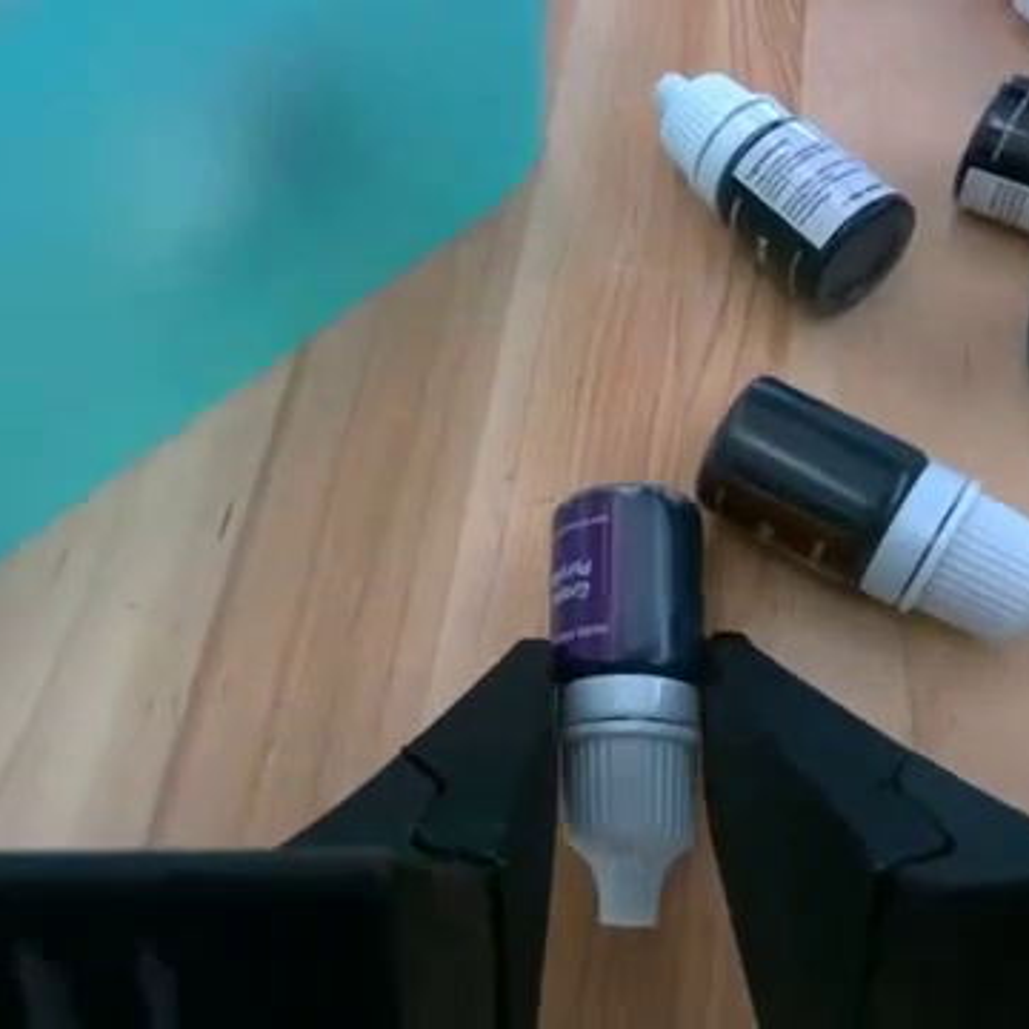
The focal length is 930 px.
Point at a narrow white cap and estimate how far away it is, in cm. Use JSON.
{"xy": [633, 756], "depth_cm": 9.7}
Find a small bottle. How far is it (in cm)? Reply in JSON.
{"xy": [821, 218], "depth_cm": 12.5}
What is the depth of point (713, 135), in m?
0.137
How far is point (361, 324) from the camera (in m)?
0.151
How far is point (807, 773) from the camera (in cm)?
7.1
